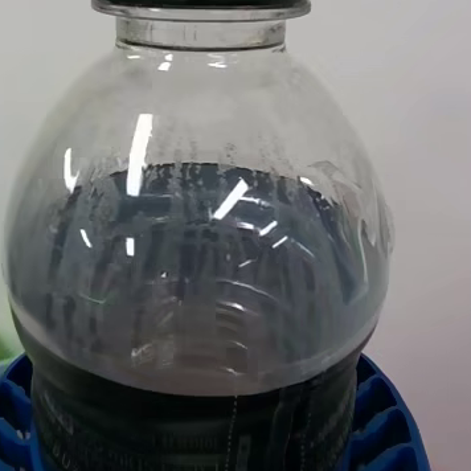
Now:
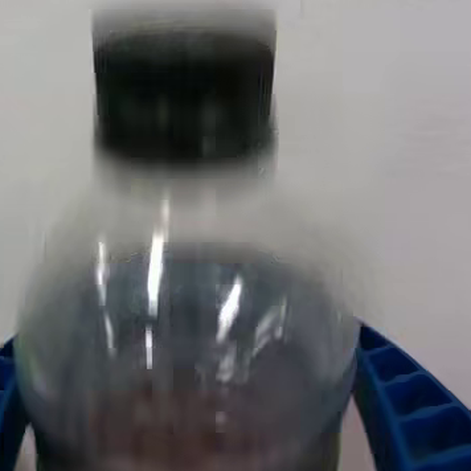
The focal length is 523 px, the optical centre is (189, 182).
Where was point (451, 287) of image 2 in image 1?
out of view
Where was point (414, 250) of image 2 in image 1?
out of view
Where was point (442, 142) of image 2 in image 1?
out of view
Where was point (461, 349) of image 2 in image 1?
out of view
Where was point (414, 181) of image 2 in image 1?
out of view
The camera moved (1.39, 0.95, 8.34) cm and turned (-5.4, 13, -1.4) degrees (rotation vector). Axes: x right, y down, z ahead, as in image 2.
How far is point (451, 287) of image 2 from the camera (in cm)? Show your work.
Same point in image 1: out of view, so can't triangulate
Depth by eye ≈ 21.2 cm
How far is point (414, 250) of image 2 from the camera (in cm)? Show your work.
Same point in image 1: out of view, so can't triangulate
Depth by eye ≈ 20.9 cm
